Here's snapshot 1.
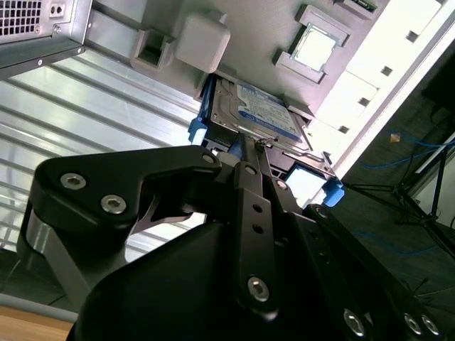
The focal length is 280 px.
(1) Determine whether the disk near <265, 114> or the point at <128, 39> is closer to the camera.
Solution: That's the disk near <265, 114>.
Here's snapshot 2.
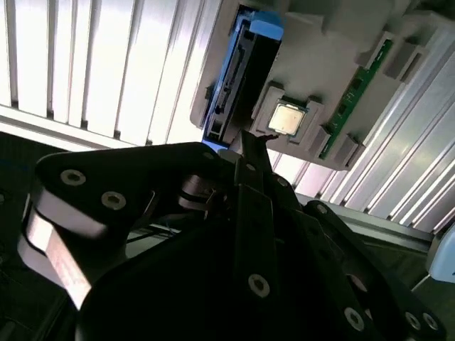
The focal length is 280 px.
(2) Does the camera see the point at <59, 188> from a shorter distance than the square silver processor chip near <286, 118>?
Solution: yes
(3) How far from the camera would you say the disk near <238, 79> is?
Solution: About 15.8 cm from the camera.
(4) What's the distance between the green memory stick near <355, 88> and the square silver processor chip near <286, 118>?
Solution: Straight line: 7.7 cm.
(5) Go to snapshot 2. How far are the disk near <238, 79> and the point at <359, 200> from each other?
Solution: 31.0 cm
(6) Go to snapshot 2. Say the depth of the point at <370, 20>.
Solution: Approximately 15.0 cm.
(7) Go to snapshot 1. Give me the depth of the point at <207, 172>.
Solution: It's 10.9 cm away.
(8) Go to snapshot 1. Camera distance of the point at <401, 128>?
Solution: About 119.3 cm.
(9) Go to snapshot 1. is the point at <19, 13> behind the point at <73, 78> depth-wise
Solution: no
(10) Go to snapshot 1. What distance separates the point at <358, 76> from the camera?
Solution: About 31.8 cm from the camera.
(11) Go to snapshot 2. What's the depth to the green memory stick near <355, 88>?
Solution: Looks like 29.1 cm.
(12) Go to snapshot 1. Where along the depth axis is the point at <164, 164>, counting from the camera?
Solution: Approximately 9.9 cm.
